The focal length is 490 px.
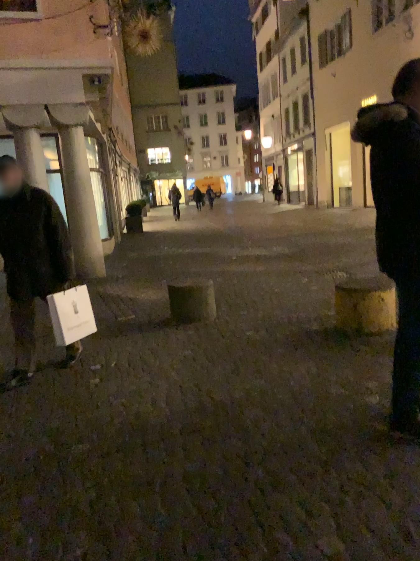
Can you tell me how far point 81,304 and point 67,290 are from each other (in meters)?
0.17

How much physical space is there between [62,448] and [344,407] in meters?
1.55

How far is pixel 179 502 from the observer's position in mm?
2044

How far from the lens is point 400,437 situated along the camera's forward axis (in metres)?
2.38

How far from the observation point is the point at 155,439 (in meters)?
2.61

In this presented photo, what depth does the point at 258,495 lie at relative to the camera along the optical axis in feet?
6.67

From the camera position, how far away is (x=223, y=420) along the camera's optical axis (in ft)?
8.99

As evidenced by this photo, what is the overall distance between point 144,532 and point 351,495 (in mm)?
830

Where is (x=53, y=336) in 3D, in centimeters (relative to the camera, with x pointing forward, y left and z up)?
(399, 127, -46)

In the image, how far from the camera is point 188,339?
4364 millimetres

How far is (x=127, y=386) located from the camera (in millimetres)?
3423

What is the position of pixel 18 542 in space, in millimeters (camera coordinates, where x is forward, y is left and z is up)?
(1905, 737, -1007)

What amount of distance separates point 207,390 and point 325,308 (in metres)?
2.04

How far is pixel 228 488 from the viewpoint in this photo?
2.11 m

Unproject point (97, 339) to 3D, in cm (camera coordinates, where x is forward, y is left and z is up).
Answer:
(473, 108, -57)

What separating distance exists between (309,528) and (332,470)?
40 cm

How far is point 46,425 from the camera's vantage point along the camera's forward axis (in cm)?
294

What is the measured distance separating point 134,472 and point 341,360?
5.85 feet
